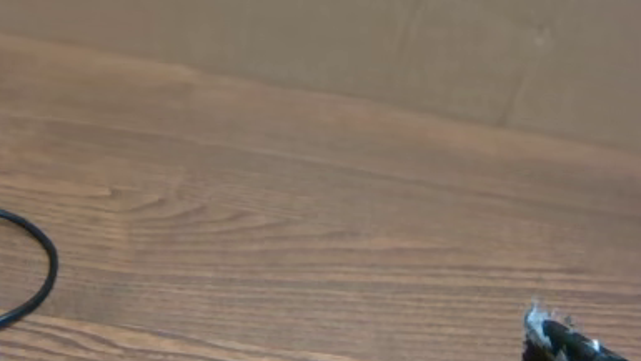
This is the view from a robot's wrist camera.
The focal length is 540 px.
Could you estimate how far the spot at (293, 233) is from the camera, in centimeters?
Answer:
39.8 centimeters
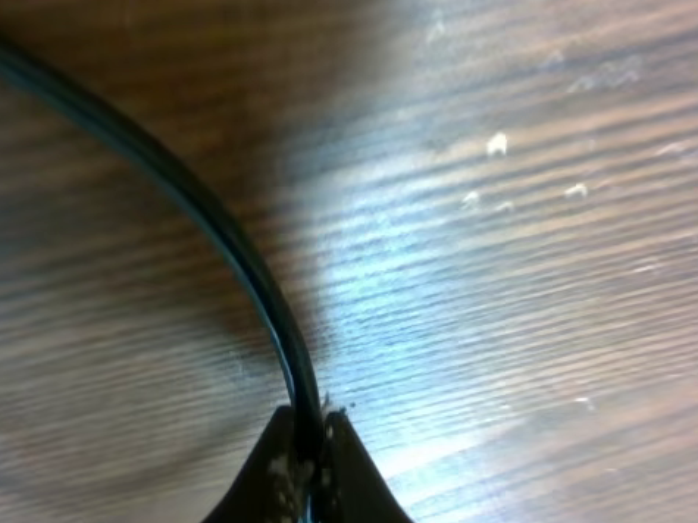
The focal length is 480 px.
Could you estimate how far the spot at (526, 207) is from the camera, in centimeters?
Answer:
8.9 centimeters
